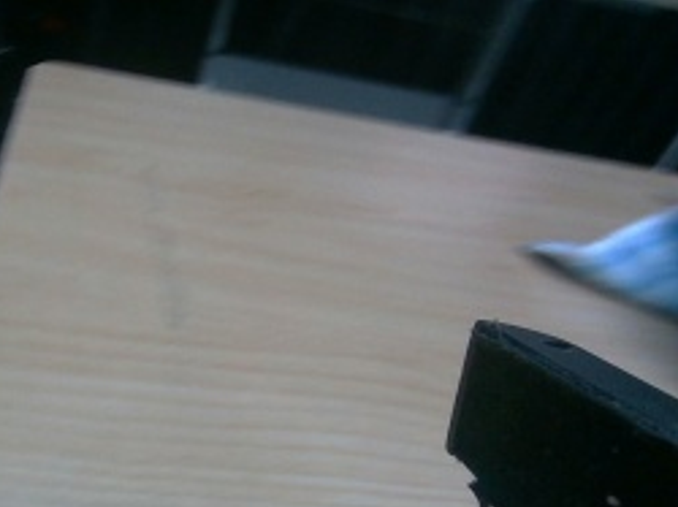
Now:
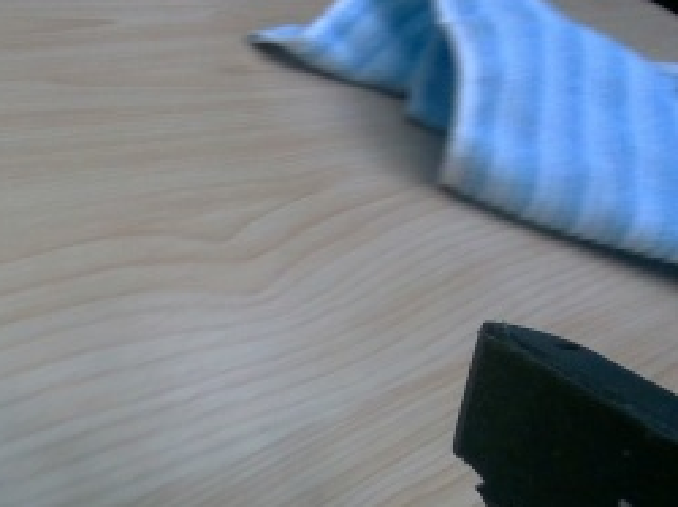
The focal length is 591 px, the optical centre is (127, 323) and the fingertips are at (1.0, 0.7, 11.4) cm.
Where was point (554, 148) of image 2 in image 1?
out of view
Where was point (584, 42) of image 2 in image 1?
out of view
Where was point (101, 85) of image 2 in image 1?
[381, 254]
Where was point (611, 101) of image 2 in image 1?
out of view
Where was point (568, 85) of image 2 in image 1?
out of view
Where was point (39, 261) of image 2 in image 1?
[318, 359]
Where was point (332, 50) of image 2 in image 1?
[611, 269]
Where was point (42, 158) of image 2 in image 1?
[328, 292]
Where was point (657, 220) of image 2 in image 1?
out of view
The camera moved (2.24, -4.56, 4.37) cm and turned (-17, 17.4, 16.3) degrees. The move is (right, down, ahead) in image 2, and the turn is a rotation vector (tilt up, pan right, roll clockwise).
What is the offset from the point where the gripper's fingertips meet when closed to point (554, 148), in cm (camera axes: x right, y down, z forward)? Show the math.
Match in image 1: out of view, so can't triangulate
Depth ≈ 24.0 cm
Right of the camera ≈ 17.5 cm
Down from the camera ≈ -7.2 cm
From the fingertips = (right, down, depth) - fingertips = (17.5, -7.2, 24.0) - (1.0, 0.7, 11.4) = (16.5, -7.9, 12.6) cm
Between the fingers? no
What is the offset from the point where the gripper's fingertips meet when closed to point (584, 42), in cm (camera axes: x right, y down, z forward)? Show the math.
Match in image 1: out of view, so can't triangulate
Depth ≈ 25.5 cm
Right of the camera ≈ 19.9 cm
Down from the camera ≈ -12.3 cm
From the fingertips = (right, down, depth) - fingertips = (19.9, -12.3, 25.5) - (1.0, 0.7, 11.4) = (18.9, -13.0, 14.1) cm
Between the fingers? no
